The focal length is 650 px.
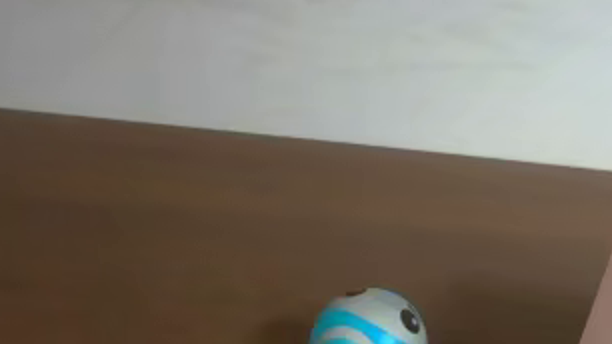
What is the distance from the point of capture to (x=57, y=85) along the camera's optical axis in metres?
0.632

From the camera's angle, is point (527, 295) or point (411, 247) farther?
point (411, 247)

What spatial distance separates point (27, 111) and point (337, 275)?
1.187 feet

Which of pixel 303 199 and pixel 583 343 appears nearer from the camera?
pixel 583 343

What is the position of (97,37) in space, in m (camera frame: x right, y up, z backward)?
(-0.176, 0.114, -0.611)

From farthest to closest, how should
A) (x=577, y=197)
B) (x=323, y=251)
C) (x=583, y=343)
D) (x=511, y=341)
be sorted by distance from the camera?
(x=577, y=197), (x=323, y=251), (x=511, y=341), (x=583, y=343)

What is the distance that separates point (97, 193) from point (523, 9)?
0.382 meters

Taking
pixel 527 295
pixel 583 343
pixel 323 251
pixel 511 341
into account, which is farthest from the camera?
pixel 323 251

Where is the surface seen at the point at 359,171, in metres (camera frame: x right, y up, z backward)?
(0.048, 0.000, -0.573)

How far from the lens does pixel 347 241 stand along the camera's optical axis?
46.5cm

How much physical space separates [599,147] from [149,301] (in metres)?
0.451

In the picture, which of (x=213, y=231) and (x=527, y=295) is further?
(x=213, y=231)

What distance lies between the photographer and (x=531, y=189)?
0.563 m

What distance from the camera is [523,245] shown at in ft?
1.551

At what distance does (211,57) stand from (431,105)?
20.2cm

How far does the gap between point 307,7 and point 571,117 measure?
266 millimetres

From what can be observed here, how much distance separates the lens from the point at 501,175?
585 millimetres

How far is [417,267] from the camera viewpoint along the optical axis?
1.440 ft

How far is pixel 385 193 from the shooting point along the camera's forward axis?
53.9 cm

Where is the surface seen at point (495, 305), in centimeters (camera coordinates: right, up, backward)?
(12.2, -8.5, -40.1)

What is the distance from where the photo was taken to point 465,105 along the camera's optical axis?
60.8 centimetres

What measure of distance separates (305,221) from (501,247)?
147 mm

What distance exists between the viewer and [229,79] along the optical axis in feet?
2.020
